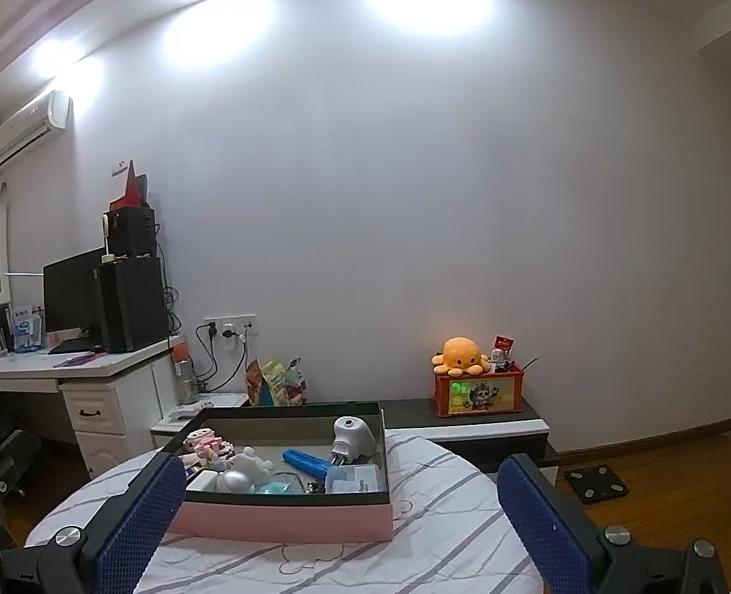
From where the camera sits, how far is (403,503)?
1.180 ft

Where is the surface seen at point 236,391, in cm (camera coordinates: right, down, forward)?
(-57.7, 41.5, 155.9)

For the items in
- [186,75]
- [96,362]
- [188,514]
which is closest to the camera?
[188,514]

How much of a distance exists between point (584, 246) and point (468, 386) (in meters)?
0.835

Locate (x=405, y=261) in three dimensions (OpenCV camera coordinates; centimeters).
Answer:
(15.9, -14.4, 149.7)

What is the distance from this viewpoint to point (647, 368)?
1.461 metres

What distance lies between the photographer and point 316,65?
145.1cm

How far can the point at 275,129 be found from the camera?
1.484 m

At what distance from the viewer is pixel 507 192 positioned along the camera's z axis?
145.4 cm

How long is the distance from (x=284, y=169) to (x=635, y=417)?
6.731ft

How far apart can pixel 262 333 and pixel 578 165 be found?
5.249ft

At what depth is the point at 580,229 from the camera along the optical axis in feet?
4.741

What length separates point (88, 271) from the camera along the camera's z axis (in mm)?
1397

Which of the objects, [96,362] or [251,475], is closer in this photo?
[251,475]

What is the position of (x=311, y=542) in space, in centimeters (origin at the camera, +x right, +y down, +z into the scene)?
(-5.0, 23.5, 30.2)

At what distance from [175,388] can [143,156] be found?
114.6 cm

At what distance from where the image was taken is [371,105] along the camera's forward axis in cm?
145.7

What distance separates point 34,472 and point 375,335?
86.32 inches

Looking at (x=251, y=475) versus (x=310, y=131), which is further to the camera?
(x=310, y=131)

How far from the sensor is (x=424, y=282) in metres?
1.499

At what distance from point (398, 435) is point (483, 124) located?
1396 millimetres

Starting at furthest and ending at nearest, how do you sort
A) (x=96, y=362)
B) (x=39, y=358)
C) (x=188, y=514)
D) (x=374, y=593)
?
(x=39, y=358) → (x=96, y=362) → (x=188, y=514) → (x=374, y=593)

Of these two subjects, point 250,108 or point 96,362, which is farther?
point 250,108
